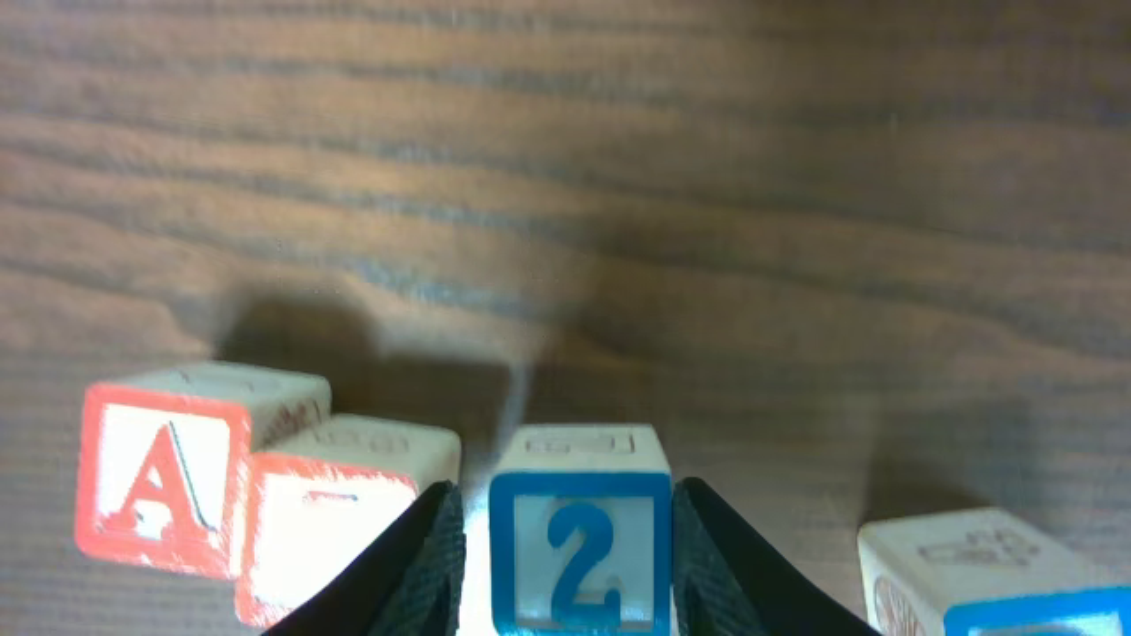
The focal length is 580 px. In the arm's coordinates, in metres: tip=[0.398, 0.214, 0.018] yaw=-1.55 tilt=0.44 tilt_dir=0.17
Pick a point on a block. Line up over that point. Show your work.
Block: at (578, 500)
Going straight down, the gripper lands at: (559, 526)
Error right in the picture ~ 0.004 m
Error up in the picture ~ 0.008 m
Picture right, in the arm's axes = (cos(yaw), sin(yaw)) = (cos(-1.55), sin(-1.55)) = (0.021, -1.000)
Picture up, in the arm's axes = (-sin(yaw), cos(yaw)) = (1.000, 0.021)
Move = error right * picture right + error up * picture up = 0.004 * (0.021, -1.000) + 0.008 * (1.000, 0.021) = (0.008, -0.004) m
Target = tip + move = (0.398, 0.214) + (0.008, -0.004) = (0.406, 0.210) m
Distance to move = sqrt(0.008**2 + (-0.004)**2) = 0.009 m
Lined up before the move (within 0.02 m)? 0.009 < 0.02, so yes
